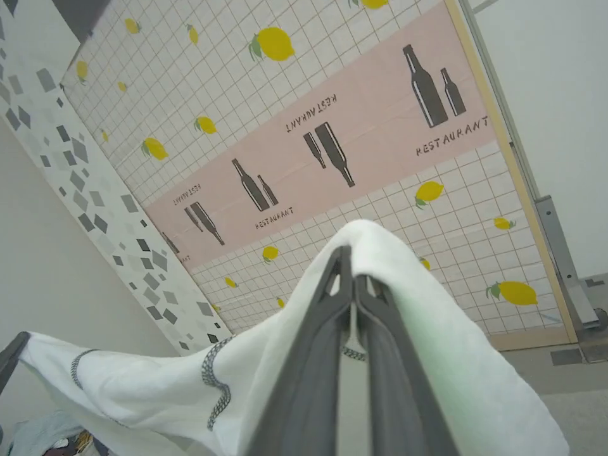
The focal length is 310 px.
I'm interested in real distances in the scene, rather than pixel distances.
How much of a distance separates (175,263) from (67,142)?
2.187ft

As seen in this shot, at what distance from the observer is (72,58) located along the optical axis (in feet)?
3.766

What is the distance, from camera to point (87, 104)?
4.010 ft

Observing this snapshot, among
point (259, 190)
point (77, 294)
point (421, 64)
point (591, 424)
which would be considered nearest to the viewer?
point (591, 424)

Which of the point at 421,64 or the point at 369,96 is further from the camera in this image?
the point at 369,96

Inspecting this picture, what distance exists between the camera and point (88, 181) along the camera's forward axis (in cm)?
144.2

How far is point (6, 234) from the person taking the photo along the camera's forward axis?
1.514 metres

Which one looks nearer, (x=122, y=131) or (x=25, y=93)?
(x=122, y=131)

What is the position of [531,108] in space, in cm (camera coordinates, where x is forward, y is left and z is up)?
(72.0, -57.4, 30.4)

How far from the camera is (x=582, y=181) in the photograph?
72.9 centimetres

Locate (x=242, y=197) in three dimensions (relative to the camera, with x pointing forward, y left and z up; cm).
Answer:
(106.5, 19.8, 10.2)

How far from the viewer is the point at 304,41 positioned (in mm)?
754

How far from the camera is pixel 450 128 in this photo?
0.676 m

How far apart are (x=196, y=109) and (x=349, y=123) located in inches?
19.63

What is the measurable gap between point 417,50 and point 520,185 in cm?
38.0

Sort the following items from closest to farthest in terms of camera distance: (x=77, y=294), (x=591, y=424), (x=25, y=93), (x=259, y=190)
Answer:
(x=591, y=424) < (x=259, y=190) < (x=25, y=93) < (x=77, y=294)

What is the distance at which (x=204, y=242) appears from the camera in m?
1.258

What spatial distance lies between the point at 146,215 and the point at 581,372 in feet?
5.039

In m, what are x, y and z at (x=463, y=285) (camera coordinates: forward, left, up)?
(0.826, -0.444, -0.162)

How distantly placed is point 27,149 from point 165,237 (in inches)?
34.45

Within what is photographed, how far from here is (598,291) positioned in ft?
2.698

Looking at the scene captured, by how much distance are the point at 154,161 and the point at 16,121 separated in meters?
0.882

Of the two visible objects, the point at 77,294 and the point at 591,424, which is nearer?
the point at 591,424
